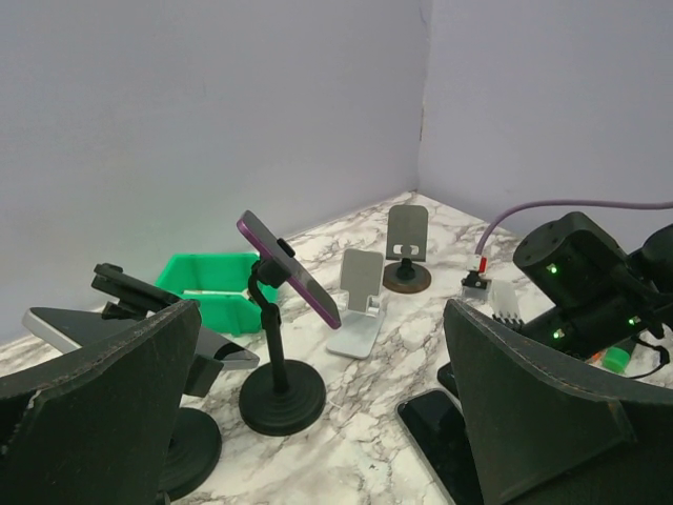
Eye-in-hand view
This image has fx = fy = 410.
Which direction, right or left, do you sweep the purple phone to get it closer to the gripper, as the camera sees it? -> right
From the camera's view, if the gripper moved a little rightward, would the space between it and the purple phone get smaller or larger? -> larger
